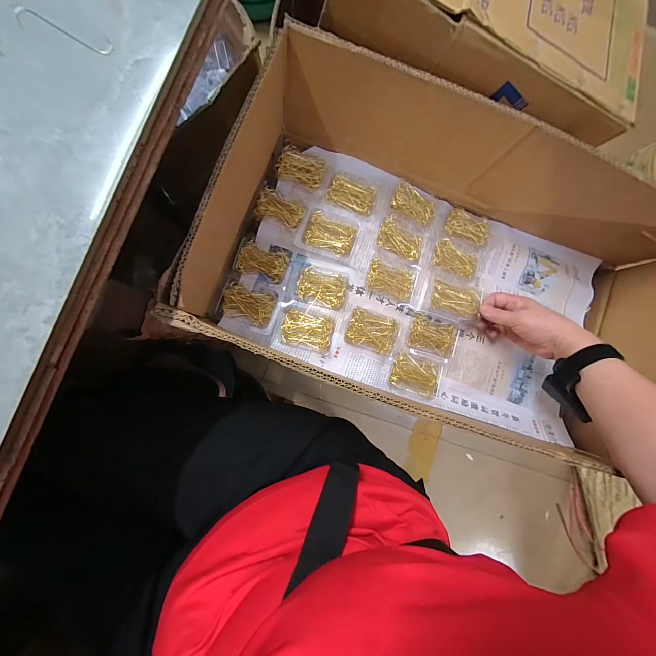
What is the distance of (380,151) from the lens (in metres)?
0.437

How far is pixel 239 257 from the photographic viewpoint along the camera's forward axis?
44.7 cm

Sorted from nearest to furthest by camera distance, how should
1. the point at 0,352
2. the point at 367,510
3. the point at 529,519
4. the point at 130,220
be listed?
the point at 0,352 < the point at 130,220 < the point at 367,510 < the point at 529,519

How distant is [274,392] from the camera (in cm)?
95.9

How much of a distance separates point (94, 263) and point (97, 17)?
0.176 metres

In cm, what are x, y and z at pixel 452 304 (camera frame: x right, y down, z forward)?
(18.3, -3.4, 45.0)

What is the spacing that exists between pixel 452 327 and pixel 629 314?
267 mm

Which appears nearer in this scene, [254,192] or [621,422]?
[621,422]

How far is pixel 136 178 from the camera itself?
0.227m

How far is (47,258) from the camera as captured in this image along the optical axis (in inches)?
8.04

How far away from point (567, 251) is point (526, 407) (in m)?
0.275

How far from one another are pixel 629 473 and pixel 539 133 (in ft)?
1.191

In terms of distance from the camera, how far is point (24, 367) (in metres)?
0.199

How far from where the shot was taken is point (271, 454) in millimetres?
363

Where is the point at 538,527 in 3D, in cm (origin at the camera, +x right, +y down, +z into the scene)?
(73.7, 69.8, 107.0)

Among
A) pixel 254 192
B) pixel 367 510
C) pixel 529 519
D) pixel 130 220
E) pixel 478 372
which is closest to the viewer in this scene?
pixel 130 220

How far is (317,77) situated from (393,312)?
1.010 ft

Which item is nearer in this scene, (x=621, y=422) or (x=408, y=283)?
(x=621, y=422)

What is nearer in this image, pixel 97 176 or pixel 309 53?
pixel 97 176

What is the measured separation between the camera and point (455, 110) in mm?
341

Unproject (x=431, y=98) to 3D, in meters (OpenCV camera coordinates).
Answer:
(0.113, -0.251, 0.335)

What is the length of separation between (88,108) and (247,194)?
8.32 inches

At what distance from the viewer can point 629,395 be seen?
31.6cm
